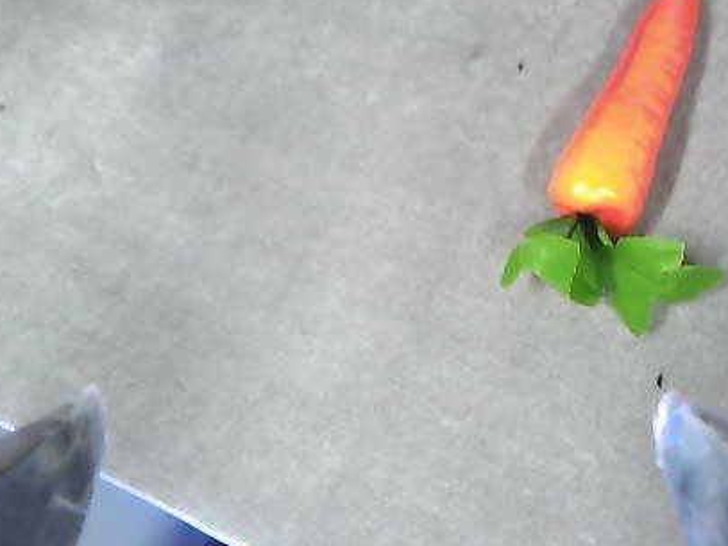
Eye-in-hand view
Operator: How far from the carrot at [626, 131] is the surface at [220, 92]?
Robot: 0.218 m.
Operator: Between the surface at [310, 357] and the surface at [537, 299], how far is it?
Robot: 0.105 m.
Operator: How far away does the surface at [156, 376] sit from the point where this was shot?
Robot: 0.385 m.
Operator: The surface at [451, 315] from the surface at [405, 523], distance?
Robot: 0.090 m.
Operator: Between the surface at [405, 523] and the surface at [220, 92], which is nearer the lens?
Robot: The surface at [405, 523].
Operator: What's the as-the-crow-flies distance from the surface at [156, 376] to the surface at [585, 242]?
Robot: 0.207 m.
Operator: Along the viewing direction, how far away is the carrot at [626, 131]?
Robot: 0.327 m.
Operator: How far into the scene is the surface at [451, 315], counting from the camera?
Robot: 0.356 m.
